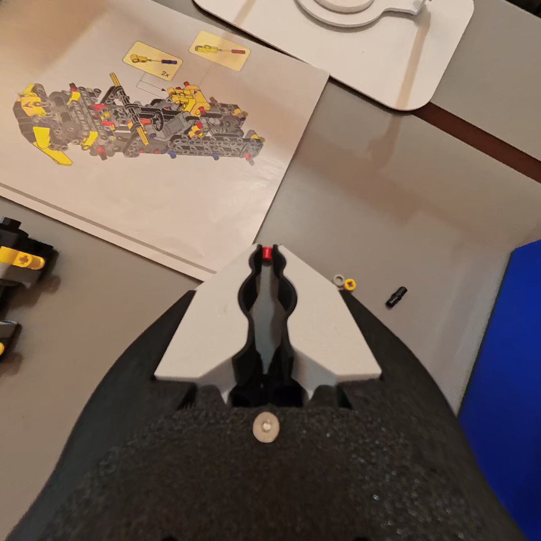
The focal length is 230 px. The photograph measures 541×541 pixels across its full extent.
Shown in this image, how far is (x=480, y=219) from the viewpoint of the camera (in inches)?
6.74

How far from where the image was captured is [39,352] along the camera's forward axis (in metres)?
0.131

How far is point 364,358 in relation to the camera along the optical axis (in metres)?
0.068

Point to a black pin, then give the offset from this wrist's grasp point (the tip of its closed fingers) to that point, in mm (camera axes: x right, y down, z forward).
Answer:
(396, 296), offset (84, 32, -3)

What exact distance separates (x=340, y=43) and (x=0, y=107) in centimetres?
25.8

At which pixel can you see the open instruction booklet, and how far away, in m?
(164, 190), 0.155 m

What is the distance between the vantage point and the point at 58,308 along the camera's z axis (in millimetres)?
137

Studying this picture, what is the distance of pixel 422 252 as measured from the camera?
0.162 metres

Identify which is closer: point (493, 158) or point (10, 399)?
point (10, 399)

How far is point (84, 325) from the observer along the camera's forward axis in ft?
0.446

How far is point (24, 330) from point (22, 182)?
9.5 cm

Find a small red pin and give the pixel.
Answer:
[266, 253]

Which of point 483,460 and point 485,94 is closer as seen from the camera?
point 483,460

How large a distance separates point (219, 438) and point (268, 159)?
0.544ft

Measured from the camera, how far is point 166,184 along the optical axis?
0.156 m

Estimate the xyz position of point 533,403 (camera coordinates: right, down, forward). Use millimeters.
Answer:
(125, 63, 108)

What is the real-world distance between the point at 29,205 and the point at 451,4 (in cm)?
38.5

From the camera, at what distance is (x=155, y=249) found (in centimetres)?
14.7

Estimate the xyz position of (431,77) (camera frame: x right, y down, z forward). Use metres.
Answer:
(0.135, -0.162, 0.190)
